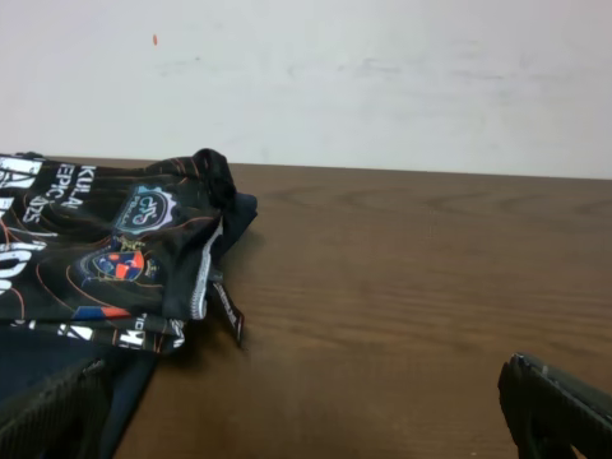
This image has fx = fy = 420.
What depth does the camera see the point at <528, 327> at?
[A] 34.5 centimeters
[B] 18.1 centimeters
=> [A] 34.5 centimeters
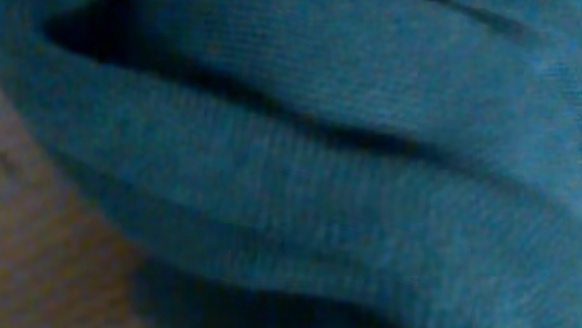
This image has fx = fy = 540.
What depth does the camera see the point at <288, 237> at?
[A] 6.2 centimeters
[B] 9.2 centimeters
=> [B] 9.2 centimeters
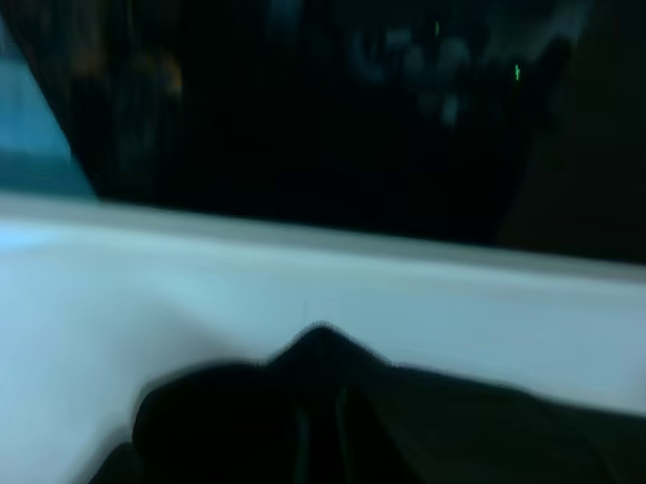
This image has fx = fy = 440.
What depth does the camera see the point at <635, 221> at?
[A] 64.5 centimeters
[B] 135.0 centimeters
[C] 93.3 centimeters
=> [A] 64.5 centimeters
